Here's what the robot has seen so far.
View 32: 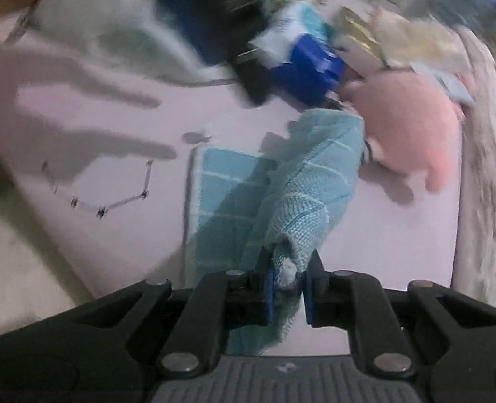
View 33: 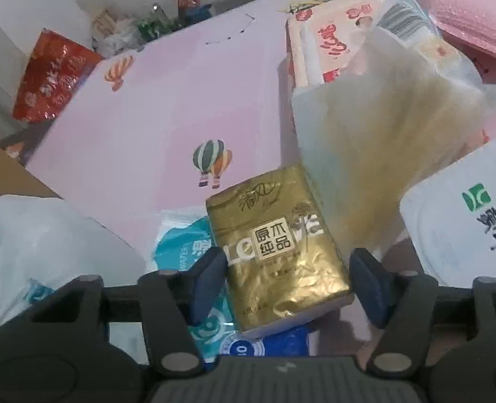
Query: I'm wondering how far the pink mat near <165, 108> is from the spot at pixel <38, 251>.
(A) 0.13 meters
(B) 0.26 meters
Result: B
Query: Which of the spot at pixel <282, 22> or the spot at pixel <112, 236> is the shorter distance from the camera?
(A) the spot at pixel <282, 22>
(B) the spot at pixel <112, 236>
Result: B
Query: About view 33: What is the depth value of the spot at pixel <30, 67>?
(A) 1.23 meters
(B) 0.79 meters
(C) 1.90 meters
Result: A
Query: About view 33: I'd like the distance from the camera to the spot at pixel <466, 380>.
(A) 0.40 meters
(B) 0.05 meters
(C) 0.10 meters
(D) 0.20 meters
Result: B
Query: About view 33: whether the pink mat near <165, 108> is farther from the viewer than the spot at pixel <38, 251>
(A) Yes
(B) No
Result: A
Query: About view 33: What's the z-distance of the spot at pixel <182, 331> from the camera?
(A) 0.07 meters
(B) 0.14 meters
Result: A
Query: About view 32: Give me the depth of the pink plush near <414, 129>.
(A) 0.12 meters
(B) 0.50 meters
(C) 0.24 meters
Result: C
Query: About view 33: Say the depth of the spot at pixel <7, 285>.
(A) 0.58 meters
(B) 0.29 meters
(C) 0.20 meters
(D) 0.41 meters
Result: C
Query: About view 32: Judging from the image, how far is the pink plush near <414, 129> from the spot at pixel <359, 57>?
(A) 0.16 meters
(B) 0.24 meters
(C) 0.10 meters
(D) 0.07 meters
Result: C
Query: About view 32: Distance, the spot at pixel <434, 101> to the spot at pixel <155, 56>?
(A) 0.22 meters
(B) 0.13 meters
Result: A
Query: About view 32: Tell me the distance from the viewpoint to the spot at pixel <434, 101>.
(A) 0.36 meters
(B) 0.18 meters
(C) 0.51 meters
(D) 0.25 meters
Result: D
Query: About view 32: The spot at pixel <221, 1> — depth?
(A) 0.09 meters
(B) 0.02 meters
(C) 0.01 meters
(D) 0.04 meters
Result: A
